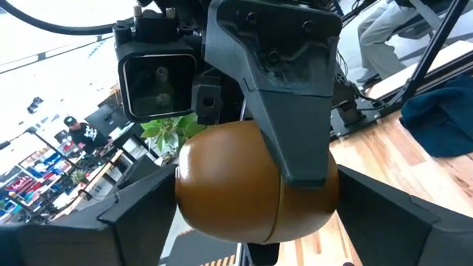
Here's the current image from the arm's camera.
Question: Measure the gap from the fingertips to the kiwi. (in cm)
Answer: 3.4 centimeters

